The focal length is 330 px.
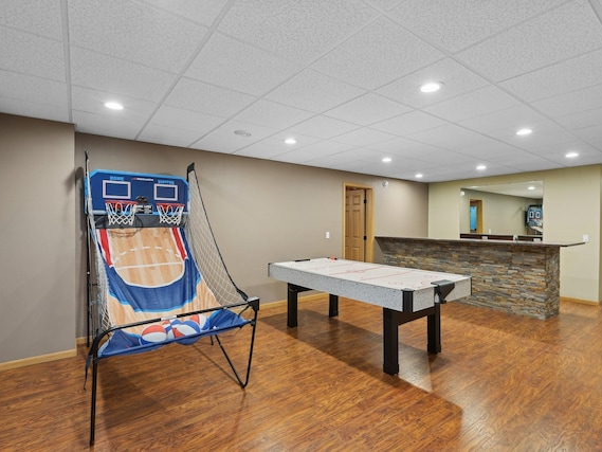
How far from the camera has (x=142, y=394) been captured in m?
2.64

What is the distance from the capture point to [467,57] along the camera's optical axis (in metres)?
2.02

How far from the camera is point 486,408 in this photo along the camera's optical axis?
2400 millimetres

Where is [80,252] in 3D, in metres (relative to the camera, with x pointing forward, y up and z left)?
(3.75, -0.30, 2.48)

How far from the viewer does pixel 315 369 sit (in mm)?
3048

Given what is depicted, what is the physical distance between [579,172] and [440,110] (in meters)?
4.34

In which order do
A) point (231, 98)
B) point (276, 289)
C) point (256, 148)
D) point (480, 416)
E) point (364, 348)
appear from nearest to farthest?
1. point (480, 416)
2. point (231, 98)
3. point (364, 348)
4. point (256, 148)
5. point (276, 289)

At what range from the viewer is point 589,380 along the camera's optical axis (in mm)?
2803

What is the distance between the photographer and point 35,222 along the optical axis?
3.21 m

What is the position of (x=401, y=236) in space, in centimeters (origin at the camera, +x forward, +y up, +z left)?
(701, -22, -213)

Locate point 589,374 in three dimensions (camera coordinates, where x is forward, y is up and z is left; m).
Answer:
(2.92, -1.31, -2.56)

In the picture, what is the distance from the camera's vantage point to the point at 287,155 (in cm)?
490

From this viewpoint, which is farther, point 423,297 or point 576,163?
point 576,163

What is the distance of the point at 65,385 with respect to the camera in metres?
2.78

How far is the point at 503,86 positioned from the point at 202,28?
211 centimetres

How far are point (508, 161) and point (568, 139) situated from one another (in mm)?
1384

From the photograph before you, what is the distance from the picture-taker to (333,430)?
2168 mm

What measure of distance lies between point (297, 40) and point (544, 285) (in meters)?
4.73

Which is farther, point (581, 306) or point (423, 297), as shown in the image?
point (581, 306)

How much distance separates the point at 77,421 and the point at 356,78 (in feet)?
10.0

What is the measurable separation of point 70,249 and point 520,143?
525 cm

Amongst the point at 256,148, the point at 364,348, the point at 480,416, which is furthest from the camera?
the point at 256,148

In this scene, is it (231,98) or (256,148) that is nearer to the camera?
(231,98)
